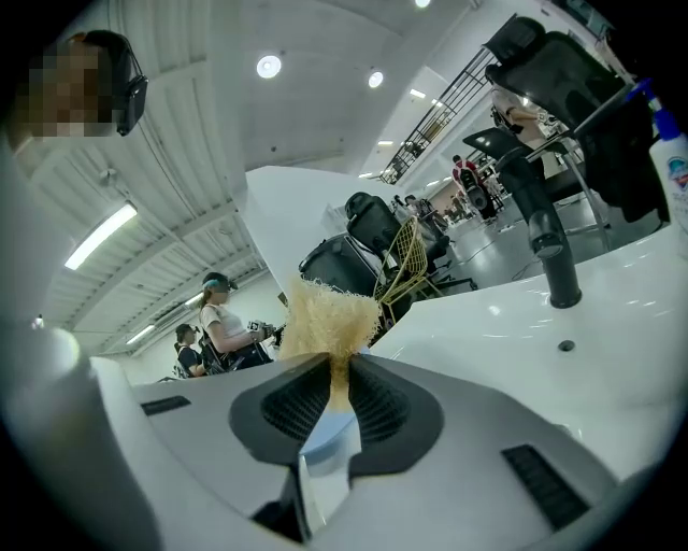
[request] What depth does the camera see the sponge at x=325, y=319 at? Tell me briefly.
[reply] Maybe 0.11 m.
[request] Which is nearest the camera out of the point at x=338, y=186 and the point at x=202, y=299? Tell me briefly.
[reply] The point at x=202, y=299 sits closer.
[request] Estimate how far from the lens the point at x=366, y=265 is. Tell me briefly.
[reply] It's roughly 1.54 m from the lens.
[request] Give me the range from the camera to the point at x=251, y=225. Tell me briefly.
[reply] Somewhere near 1.74 m.
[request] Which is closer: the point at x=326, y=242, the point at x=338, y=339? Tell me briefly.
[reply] The point at x=338, y=339.
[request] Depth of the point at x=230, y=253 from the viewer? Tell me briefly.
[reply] Close to 3.46 m.
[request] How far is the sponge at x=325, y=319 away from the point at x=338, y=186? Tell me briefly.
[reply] 3.79 m
